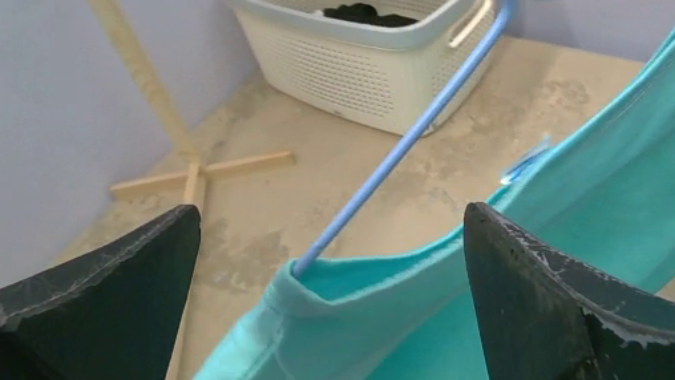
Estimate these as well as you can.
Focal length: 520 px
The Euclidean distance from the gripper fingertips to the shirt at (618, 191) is 0.17 meters.
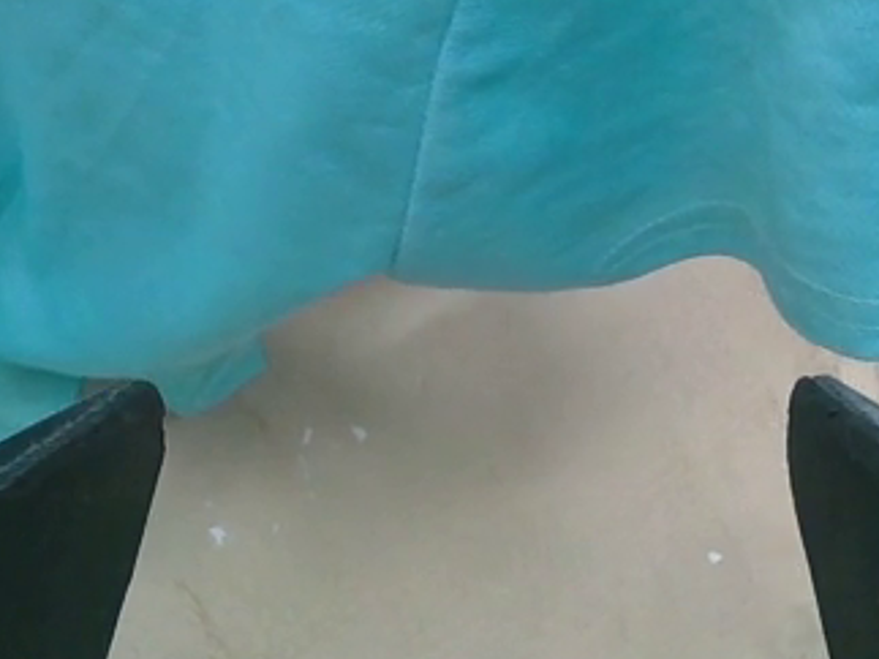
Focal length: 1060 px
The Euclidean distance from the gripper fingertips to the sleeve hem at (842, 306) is 0.08 meters.
